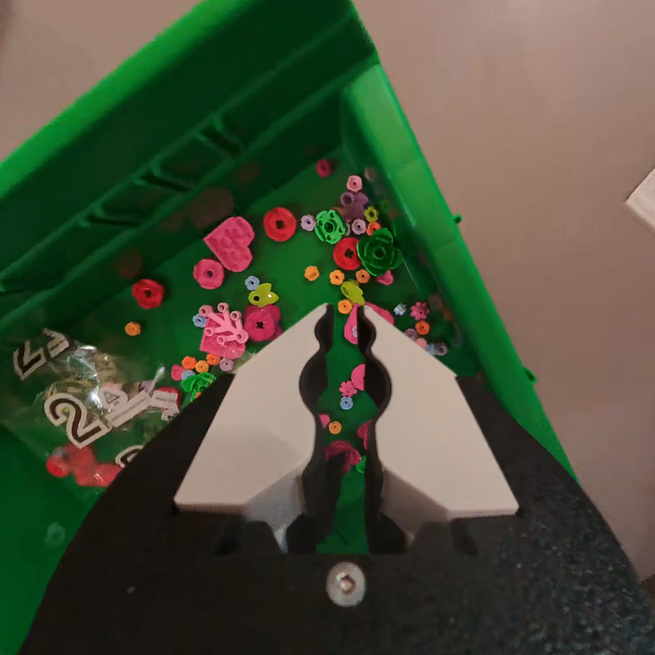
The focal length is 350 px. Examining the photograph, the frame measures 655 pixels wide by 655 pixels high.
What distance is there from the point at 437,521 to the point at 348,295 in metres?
0.131

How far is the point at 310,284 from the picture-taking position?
0.186 metres

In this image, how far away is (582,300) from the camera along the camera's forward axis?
0.178 metres

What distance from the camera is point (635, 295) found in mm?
174

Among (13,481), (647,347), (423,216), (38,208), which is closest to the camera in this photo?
(38,208)

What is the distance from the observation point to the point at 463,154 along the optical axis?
6.59 inches

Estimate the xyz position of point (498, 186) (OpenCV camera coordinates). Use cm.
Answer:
(8.4, -6.8, 16.9)

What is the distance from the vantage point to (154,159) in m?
0.107

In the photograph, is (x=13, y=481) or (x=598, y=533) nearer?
(x=598, y=533)

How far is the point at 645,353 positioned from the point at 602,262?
58 millimetres

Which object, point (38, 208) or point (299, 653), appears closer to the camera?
point (299, 653)

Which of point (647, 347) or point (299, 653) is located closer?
point (299, 653)

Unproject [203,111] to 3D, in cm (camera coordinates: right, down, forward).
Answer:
(-3.3, -5.9, 10.0)

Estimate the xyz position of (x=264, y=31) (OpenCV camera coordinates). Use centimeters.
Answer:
(-1.4, -6.9, 8.5)

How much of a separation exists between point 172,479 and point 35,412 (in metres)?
0.186

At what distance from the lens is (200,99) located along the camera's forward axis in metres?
0.095

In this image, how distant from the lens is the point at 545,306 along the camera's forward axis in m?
0.180

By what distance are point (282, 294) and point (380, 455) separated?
131mm

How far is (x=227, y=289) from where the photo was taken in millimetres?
192

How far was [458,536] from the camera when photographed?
5.8cm

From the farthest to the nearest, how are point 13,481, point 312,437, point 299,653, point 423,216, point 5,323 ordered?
1. point 13,481
2. point 5,323
3. point 423,216
4. point 312,437
5. point 299,653

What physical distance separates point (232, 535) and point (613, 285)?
0.210 metres

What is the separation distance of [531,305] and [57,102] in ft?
0.847
